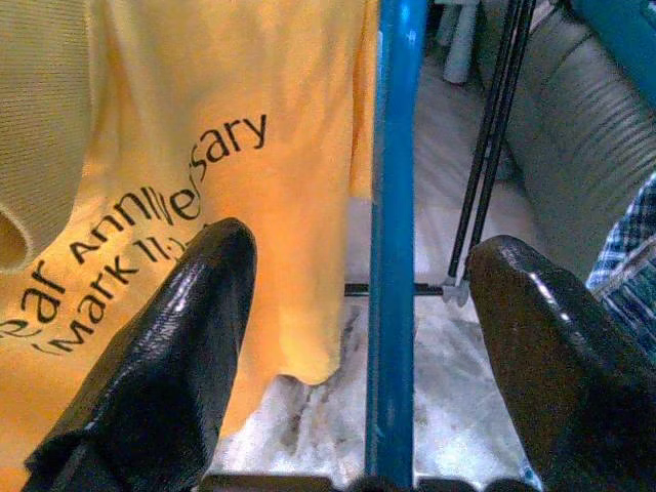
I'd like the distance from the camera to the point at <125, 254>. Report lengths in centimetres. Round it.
roughly 24 cm

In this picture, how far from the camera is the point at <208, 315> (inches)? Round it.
roughly 3 in

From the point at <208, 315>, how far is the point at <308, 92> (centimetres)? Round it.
roughly 23 cm

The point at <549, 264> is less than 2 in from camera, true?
no

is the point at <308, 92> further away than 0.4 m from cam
no

